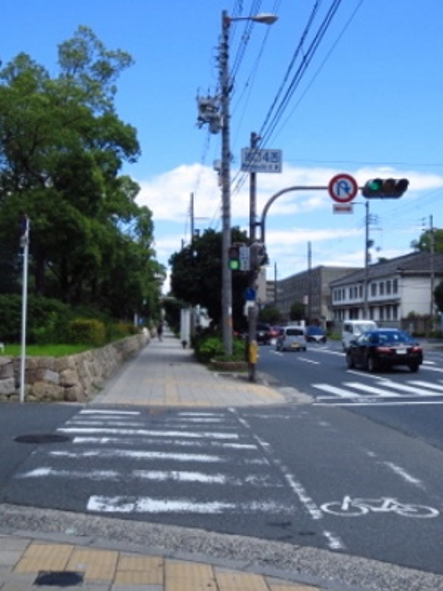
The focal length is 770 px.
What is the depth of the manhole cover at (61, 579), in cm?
494.1
